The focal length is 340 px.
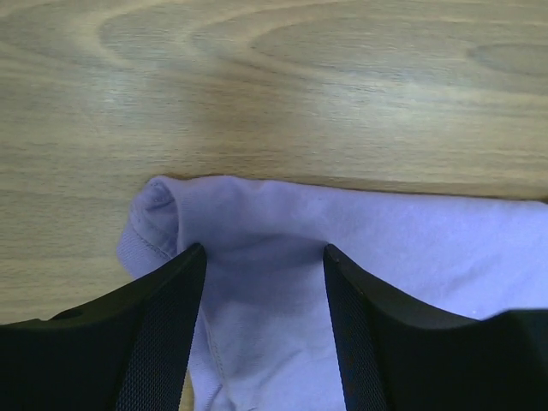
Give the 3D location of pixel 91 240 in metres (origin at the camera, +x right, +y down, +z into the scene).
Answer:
(-0.080, 0.013, 0.145)

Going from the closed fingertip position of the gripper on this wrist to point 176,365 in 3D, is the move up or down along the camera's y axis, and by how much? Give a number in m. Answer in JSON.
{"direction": "down", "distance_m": 0.031}

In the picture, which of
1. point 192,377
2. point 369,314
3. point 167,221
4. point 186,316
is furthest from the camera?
point 192,377

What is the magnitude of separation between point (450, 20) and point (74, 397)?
178 mm

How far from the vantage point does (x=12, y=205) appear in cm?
13.6

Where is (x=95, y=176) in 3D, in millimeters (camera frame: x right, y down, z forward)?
(-75, -14, 138)

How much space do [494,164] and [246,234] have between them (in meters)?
0.126

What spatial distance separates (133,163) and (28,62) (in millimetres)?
50

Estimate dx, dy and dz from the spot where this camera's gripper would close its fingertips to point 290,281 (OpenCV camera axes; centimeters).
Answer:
(1.3, 1.4, 0.4)

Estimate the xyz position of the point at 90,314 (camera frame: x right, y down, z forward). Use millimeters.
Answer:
(-41, 23, 74)

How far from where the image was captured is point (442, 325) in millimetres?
61

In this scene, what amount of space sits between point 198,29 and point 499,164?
0.152 m

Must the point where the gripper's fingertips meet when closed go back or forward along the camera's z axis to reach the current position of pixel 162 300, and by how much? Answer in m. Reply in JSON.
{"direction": "back", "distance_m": 0.055}

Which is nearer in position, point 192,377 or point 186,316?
point 186,316

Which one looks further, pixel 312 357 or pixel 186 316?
pixel 312 357

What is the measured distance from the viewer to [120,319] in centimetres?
7.0

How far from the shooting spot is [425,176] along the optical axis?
159 mm

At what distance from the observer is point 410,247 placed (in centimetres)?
15.7

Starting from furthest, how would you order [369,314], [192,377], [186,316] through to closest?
1. [192,377]
2. [186,316]
3. [369,314]

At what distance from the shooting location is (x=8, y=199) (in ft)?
0.444

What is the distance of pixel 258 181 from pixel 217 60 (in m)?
0.051

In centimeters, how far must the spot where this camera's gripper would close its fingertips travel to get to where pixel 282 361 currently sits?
6.0

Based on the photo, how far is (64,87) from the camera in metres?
0.127

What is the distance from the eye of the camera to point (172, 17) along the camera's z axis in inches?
4.94

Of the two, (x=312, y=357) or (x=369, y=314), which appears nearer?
(x=369, y=314)

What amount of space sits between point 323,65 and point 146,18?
0.070 meters

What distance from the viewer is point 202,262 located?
0.472 feet
